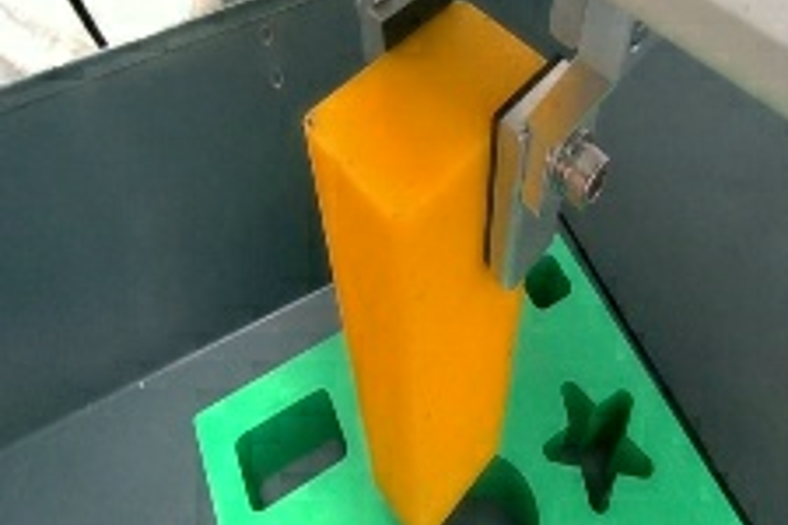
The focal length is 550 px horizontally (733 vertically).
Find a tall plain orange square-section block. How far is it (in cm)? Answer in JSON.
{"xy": [401, 152], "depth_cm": 12.2}
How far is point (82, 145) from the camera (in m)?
0.29
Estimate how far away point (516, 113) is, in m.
0.12
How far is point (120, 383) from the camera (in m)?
0.35
